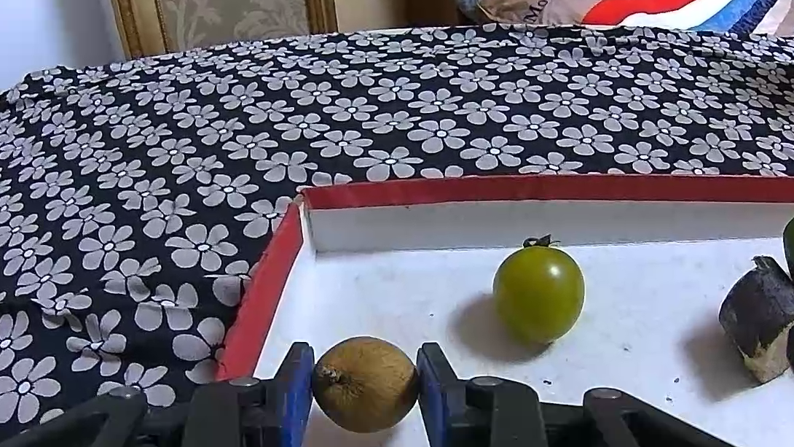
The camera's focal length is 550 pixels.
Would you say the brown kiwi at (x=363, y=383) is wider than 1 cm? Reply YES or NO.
YES.
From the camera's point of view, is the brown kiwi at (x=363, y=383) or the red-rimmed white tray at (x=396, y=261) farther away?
The red-rimmed white tray.
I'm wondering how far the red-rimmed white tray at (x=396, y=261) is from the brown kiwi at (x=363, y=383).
104 mm.
